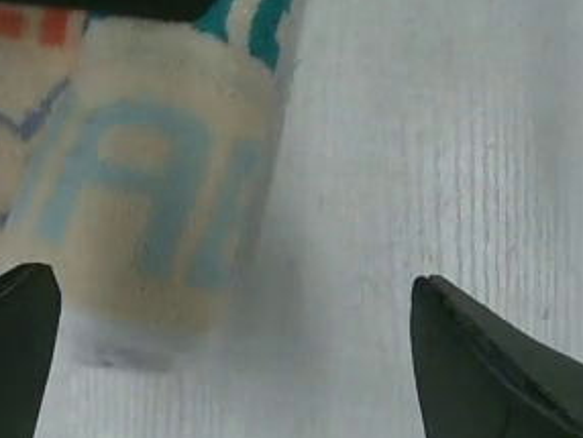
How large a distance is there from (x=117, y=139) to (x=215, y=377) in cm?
8.2

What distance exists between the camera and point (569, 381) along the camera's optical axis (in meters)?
0.095

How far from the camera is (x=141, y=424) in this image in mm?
249

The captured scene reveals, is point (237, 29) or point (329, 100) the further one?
point (329, 100)

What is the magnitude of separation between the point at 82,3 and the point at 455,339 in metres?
0.124

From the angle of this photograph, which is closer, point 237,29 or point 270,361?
point 237,29

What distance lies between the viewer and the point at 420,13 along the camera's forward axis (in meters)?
0.242

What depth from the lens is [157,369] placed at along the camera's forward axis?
24.7 cm

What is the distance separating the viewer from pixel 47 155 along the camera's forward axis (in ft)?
0.747

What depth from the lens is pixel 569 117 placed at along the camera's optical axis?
0.244 m

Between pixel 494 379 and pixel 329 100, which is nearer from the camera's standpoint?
pixel 494 379

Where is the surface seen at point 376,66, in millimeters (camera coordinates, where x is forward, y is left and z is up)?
(243, -25, 46)

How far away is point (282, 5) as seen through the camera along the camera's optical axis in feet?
0.729

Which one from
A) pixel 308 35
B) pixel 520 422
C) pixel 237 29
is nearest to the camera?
pixel 520 422

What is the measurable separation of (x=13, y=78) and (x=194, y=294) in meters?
0.092

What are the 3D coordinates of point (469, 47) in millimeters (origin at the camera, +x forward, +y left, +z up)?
(243, -54, 52)

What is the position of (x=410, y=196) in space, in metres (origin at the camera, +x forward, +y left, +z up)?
(0.245, -0.036, 0.007)

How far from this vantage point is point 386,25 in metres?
0.242

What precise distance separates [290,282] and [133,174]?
0.208 feet

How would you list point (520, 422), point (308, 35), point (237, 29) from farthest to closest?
point (308, 35), point (237, 29), point (520, 422)

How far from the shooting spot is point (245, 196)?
0.732 ft

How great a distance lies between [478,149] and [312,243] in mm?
57
